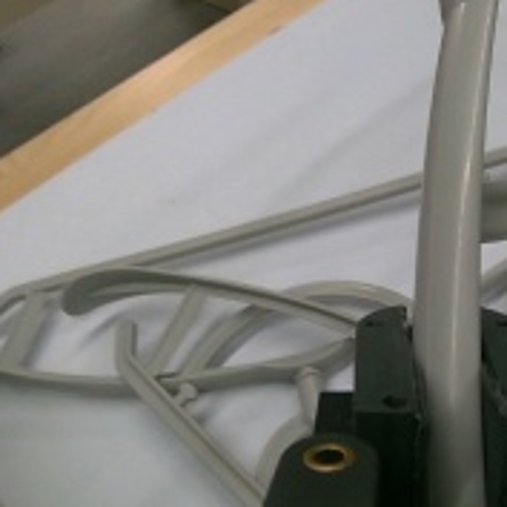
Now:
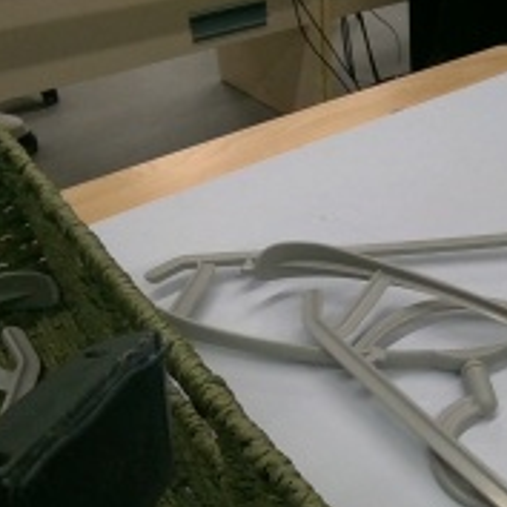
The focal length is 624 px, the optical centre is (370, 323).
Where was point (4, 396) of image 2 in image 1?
out of view
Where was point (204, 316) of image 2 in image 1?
[40, 355]
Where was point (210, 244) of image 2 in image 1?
[52, 261]
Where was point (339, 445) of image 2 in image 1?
[166, 492]
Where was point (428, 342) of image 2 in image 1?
[260, 351]
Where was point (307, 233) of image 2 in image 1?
[153, 226]
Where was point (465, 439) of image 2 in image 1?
hidden
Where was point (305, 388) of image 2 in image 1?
[136, 427]
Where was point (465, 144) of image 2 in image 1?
[335, 69]
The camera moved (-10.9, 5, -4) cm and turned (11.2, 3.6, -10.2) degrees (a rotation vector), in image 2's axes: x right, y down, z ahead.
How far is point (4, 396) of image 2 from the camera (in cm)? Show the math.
In image 1: out of view, so can't triangulate
Depth by eye ≈ 29.7 cm
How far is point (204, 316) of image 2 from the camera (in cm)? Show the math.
In image 1: (40, 355)
Lens distortion: small
Corrected for the turn = (40, 355) rotated by (-11.2, -3.6, 10.2) degrees = (-31, 416)
Shift in x = -31 − 204 = -235 px
Pixels from centre = -31 − 370 = -401 px
Depth = (focal length × move right − pixels from centre × move ahead) ÷ shift = (624 × (-10.9) − (-401) × (-4)) ÷ (-235) = (-6801.6 − 1604) ÷ (-235) = -8405.6 ÷ (-235) = 35.8 cm
